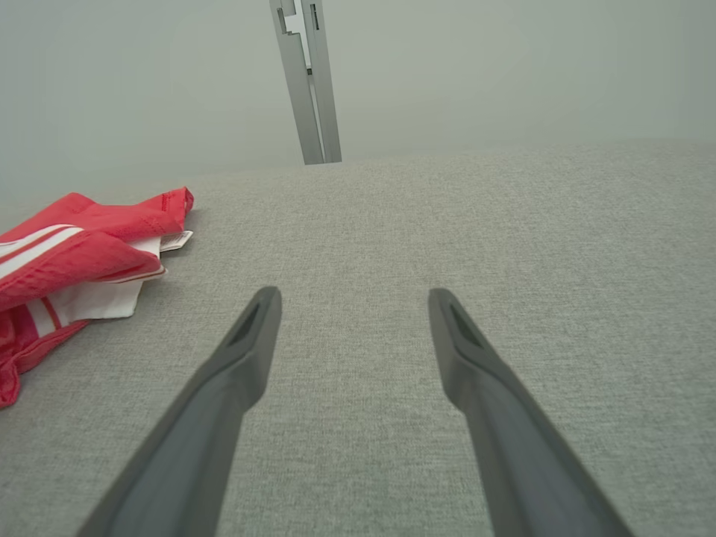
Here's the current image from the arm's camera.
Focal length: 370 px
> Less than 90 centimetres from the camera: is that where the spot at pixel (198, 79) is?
yes
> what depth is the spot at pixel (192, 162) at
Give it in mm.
In camera coordinates, the spot at pixel (192, 162) has a depth of 723 millimetres.
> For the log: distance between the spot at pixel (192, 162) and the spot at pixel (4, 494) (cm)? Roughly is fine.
The estimated distance from the spot at pixel (4, 494) to the spot at pixel (192, 162) is 67 centimetres.
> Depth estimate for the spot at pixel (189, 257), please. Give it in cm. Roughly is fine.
The camera is separated from the spot at pixel (189, 257) by 27 centimetres.
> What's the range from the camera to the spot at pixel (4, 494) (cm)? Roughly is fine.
In this image, the depth of the spot at pixel (4, 494) is roughly 15 centimetres.
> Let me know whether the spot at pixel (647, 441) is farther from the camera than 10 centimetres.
yes
